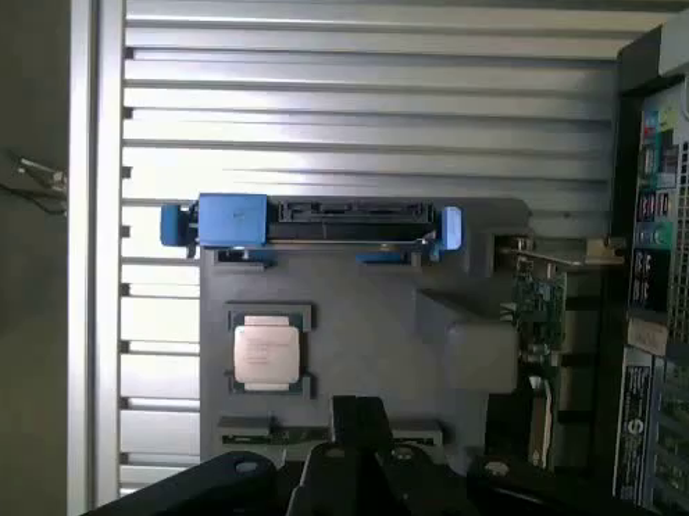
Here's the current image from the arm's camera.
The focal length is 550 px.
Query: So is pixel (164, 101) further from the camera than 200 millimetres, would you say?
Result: yes
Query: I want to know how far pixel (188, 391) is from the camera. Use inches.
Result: Roughly 14.6 inches from the viewpoint.
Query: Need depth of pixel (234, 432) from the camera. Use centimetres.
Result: About 34.4 centimetres.
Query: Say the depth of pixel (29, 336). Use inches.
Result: 46.0 inches from the camera.
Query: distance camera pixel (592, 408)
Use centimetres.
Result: I'd estimate 37.3 centimetres.
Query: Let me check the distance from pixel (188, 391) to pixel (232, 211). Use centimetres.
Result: Straight line: 20.9 centimetres.
